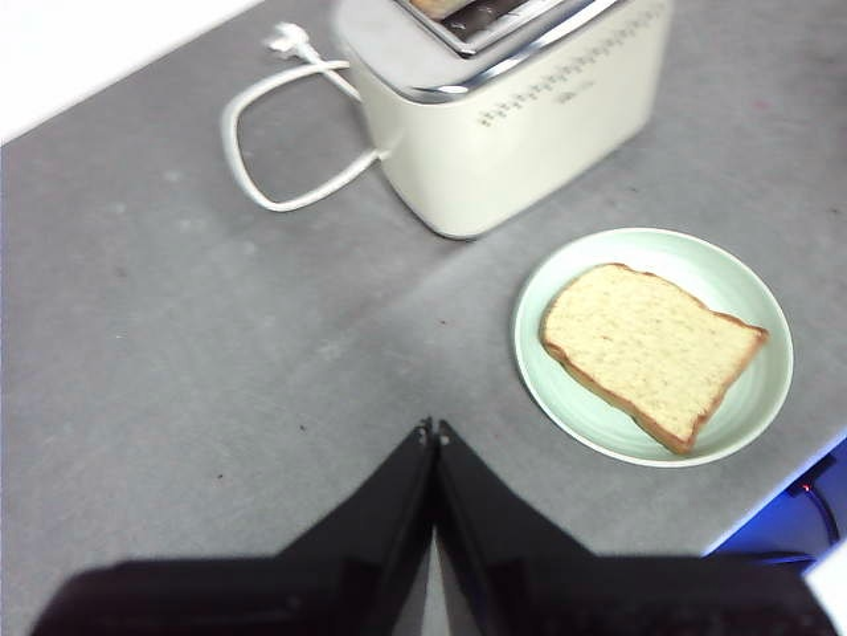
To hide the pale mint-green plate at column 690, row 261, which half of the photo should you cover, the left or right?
right
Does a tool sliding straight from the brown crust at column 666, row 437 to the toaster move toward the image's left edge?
yes
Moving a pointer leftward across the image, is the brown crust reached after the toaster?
no
